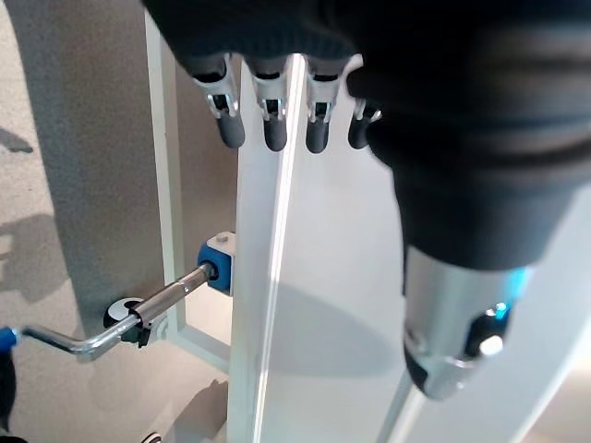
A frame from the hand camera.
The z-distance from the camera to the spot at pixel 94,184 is 48.4 centimeters.
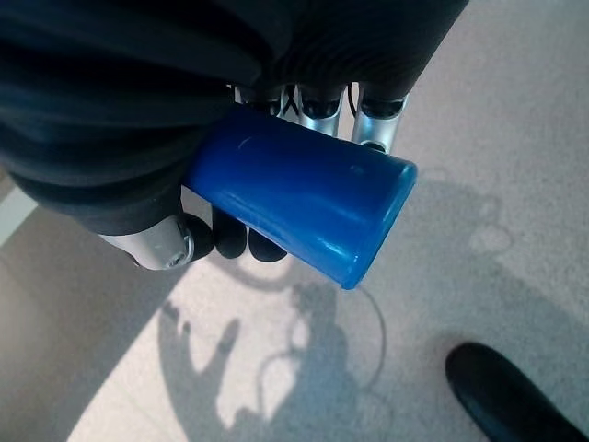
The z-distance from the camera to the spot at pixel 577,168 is 37.4 centimeters.
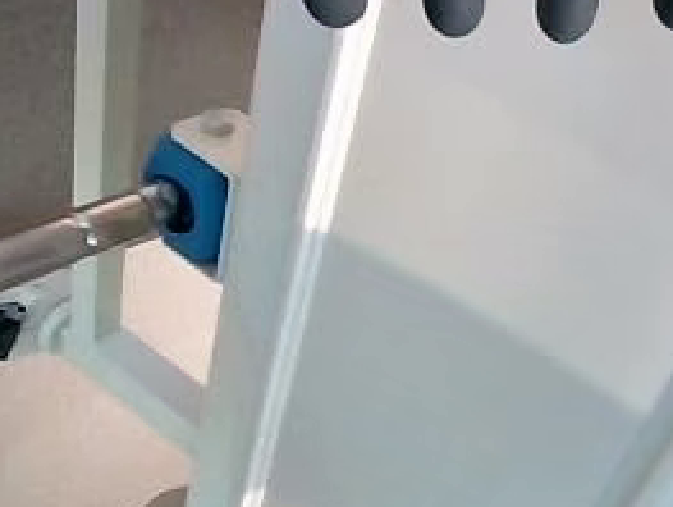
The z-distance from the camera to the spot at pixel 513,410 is 21.4 centimeters.
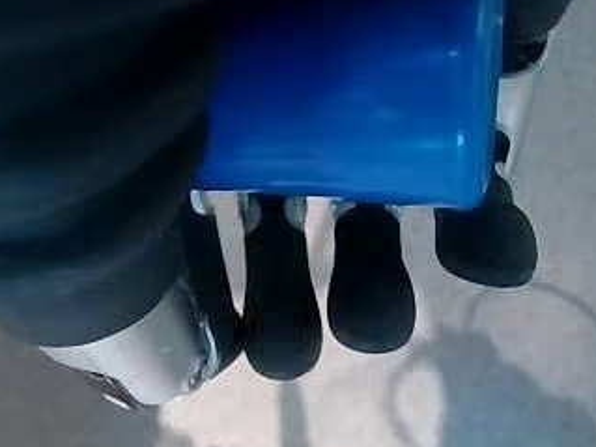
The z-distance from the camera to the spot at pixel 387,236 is 13.3 centimeters.
